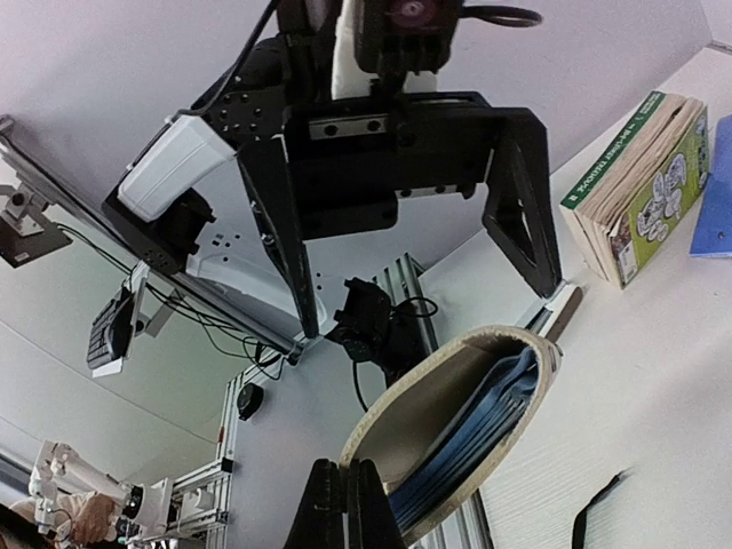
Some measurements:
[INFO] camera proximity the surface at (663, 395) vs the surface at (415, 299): the surface at (663, 395)
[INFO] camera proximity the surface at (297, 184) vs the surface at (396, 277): the surface at (297, 184)
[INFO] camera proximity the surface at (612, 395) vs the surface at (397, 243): the surface at (612, 395)
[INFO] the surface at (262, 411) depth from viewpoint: 77.4cm
